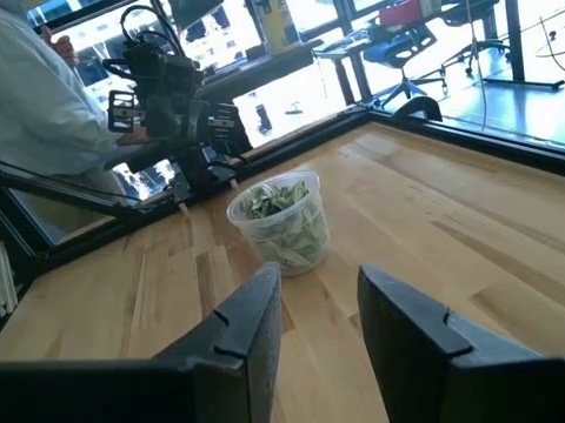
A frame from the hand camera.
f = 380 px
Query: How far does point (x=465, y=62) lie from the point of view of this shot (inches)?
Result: 120.4 inches
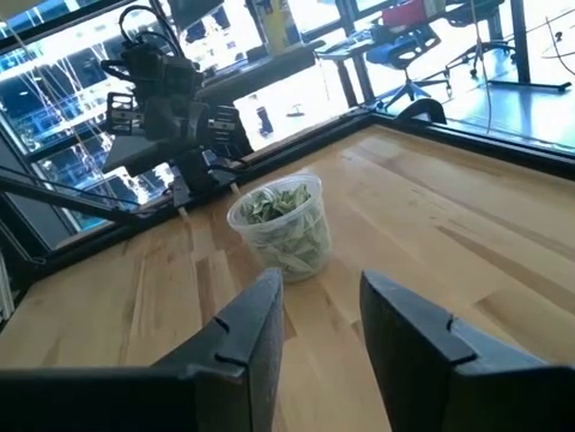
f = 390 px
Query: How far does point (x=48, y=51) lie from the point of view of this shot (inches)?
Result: 100.0 inches
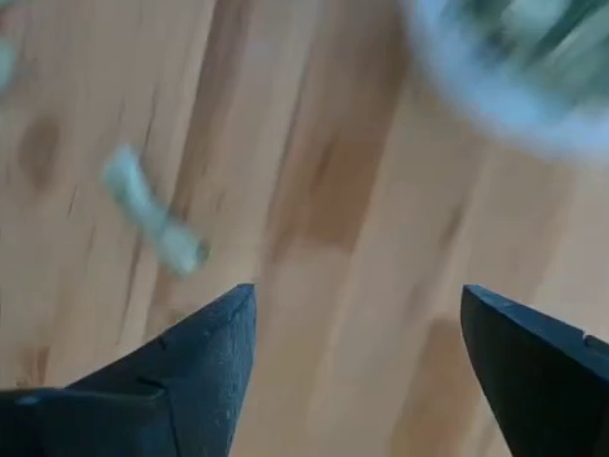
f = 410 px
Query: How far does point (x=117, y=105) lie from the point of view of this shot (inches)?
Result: 7.5 inches
